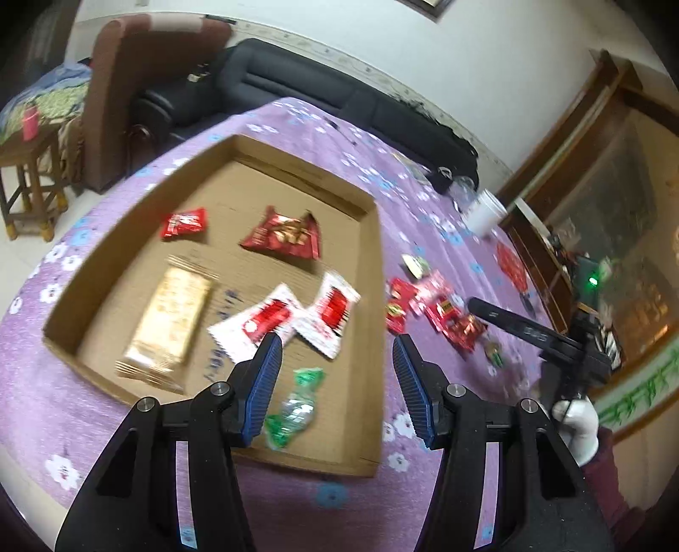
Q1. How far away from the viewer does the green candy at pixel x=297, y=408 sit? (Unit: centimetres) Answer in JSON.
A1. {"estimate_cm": 14.4}

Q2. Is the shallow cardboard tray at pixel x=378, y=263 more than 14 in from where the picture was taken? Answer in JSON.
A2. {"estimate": false}

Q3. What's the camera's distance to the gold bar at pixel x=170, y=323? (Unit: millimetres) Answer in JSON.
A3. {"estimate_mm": 140}

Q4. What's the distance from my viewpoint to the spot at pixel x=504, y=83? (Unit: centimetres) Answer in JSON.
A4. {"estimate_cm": 116.4}

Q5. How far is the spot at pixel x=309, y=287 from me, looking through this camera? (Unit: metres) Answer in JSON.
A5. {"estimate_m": 0.232}

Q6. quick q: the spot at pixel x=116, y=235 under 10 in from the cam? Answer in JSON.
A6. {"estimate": true}

